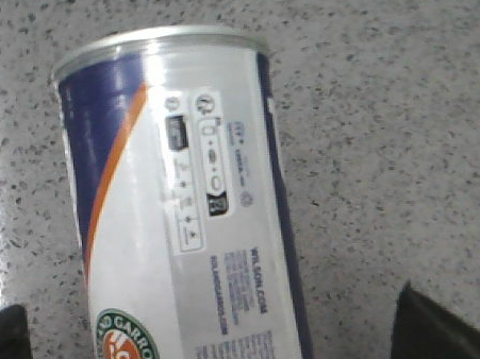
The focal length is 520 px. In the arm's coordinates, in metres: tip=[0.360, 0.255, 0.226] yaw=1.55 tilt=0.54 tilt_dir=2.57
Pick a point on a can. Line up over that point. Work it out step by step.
Can: at (197, 269)
Where the gripper would land: (180, 317)
Offset right in the picture ≈ 0.005 m
Offset up in the picture ≈ 0.013 m
Picture right, in the arm's axes = (cos(yaw), sin(yaw)) = (cos(1.55), sin(1.55)) = (0.021, 1.000)
Picture up, in the arm's axes = (-sin(yaw), cos(yaw)) = (-1.000, 0.021)
Move = offset right × picture right + offset up × picture up = 0.005 × (0.021, 1.000) + 0.013 × (-1.000, 0.021) = (-0.013, 0.005) m
Goal = tip + move = (0.360, 0.255) + (-0.013, 0.005) = (0.347, 0.260) m
Distance to move = √((-0.013)² + 0.005²) = 0.014 m
Lined up to begin with (within 0.02 m)? 0.014 < 0.02, so yes
